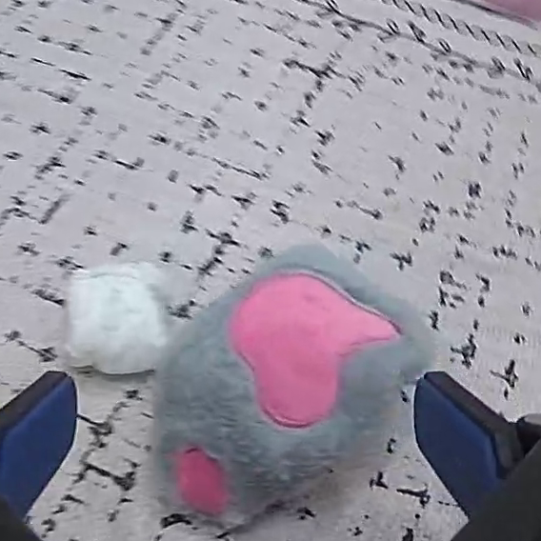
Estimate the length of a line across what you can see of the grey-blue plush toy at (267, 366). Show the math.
Actual size: about 6.2 cm
Opposite edges: (219, 299), (337, 463)
Size in pixels = sqrt((337 - 219)^2 + (463 - 299)^2) = 202 px
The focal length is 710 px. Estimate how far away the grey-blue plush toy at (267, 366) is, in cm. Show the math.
Depth = focal length * actual size / size in pixels = 710 * 6.2 / 202 = 21.8 cm
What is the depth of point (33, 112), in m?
0.366
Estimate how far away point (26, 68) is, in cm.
38.7
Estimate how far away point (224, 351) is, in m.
0.207
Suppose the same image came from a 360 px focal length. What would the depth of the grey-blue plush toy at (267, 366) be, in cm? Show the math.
Depth = focal length * actual size / size in pixels = 360 * 6.2 / 202 = 11.0 cm
